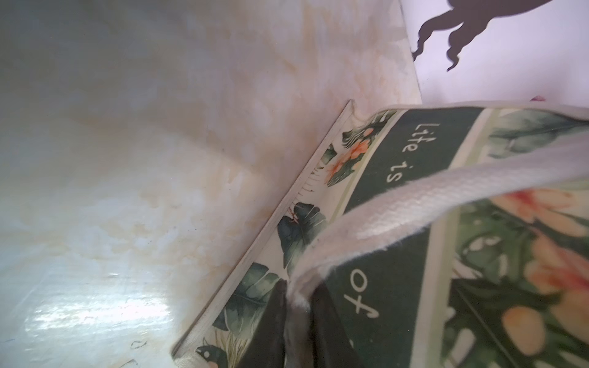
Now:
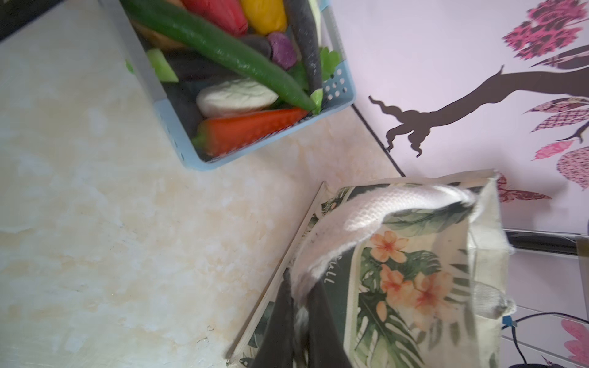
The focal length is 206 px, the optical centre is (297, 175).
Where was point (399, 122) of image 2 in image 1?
[449, 7]
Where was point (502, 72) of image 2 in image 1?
out of view
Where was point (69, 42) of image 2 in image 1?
out of view
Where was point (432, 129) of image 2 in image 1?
[490, 22]
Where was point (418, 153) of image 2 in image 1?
[452, 64]
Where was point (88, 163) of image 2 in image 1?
out of view
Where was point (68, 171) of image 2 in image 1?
out of view
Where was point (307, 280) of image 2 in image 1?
moved
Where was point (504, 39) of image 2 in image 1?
out of view
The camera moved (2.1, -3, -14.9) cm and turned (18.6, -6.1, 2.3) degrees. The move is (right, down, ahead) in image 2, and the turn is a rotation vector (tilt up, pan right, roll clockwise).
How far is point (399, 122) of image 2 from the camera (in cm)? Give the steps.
Same point in image 1: (449, 7)
Lens distortion: small, but non-square pixels can throw off triangulation
Depth by eye ≈ 54.2 cm
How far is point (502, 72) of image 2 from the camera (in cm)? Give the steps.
Same point in image 1: out of view, so can't triangulate
Depth by eye ≈ 37.4 cm
